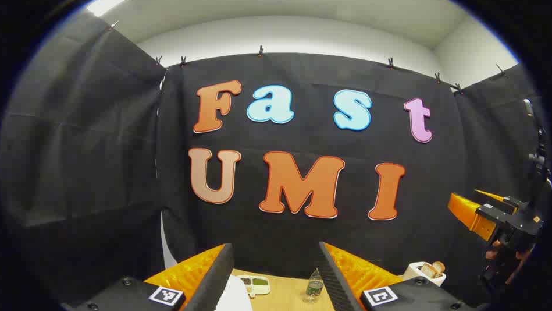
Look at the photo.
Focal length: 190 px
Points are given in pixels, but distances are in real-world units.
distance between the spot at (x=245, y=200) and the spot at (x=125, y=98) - 91.0 cm.
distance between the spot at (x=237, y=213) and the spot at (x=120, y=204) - 60.0 cm.
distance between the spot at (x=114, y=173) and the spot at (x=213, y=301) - 89.7 cm.
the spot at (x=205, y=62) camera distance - 105.5 cm.
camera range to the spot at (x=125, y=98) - 71.2 cm.
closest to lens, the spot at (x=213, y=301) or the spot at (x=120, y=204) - The spot at (x=213, y=301).
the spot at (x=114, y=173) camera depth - 61.7 cm.
